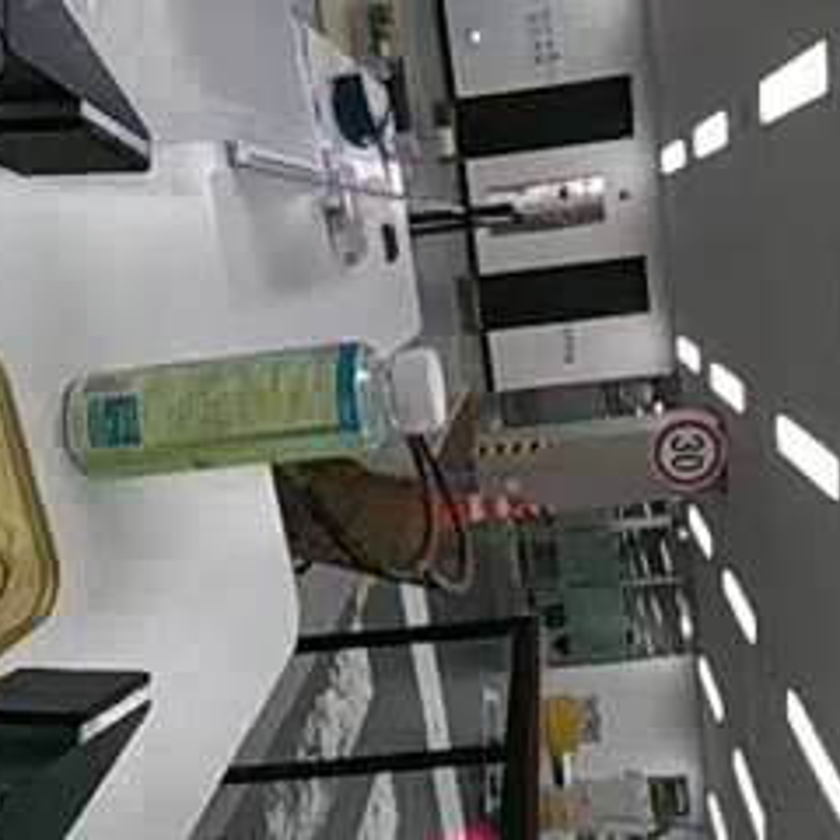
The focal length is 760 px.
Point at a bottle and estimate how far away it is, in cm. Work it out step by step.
Location: (309, 404)
Edges: (63, 426), (443, 392)
Span in pixels = sqrt((443 - 63)**2 + (426 - 392)**2) = 382 px
True span ~ 19.8 cm
Depth = focal length * true span / span in pixels = 760 * 19.8 / 382 = 39.4 cm
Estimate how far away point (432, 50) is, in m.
9.320
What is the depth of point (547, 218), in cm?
1003.2
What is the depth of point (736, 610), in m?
8.003
